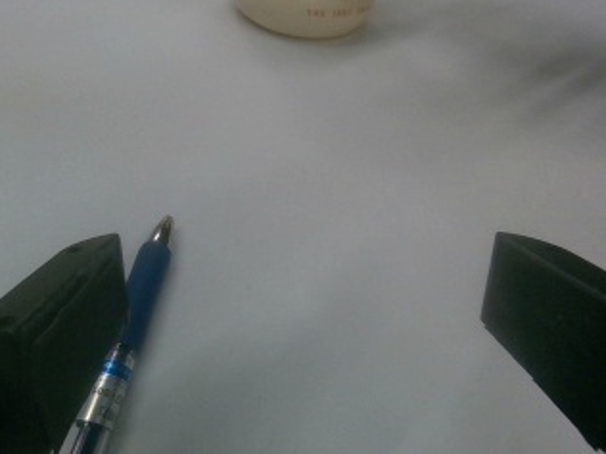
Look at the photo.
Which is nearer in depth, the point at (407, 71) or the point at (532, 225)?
The point at (532, 225).

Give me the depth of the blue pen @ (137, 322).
4.9 inches.

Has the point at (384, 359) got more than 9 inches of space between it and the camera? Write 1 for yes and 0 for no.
0

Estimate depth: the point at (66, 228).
6.0 inches.

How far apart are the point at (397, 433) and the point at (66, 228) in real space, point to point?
5.4 inches.

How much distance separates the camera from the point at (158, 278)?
5.4 inches.

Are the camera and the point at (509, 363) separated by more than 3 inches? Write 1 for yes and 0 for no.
1

